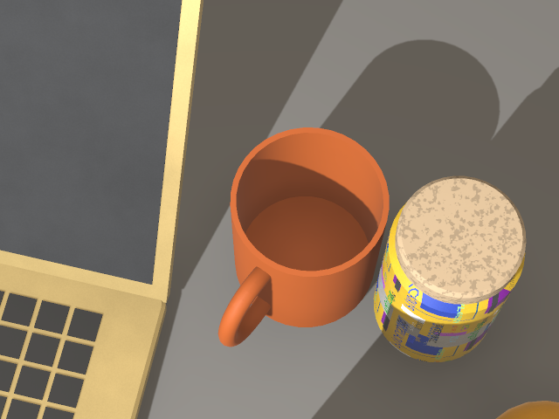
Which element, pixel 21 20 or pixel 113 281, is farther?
pixel 113 281

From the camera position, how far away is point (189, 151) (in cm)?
80.5

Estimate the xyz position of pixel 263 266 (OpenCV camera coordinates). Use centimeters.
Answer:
(-0.8, 2.9, 68.5)

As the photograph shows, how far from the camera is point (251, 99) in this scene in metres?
0.82

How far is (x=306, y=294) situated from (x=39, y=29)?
191 mm

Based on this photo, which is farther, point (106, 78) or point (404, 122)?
point (404, 122)

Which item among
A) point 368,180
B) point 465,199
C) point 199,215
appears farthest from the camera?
point 199,215

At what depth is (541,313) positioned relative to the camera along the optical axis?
77.3 centimetres

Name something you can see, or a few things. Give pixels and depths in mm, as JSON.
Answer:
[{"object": "mug", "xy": [303, 227], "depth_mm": 785}]

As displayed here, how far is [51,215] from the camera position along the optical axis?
73.8cm

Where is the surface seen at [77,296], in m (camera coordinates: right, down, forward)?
(-0.113, 0.049, 0.759)

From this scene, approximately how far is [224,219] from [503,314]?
0.557ft

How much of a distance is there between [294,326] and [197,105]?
0.15m

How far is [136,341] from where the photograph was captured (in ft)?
2.46

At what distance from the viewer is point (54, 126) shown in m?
0.70

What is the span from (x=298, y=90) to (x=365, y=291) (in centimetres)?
13.5

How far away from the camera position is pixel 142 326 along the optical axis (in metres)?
0.75

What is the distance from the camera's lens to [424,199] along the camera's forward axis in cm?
65.9
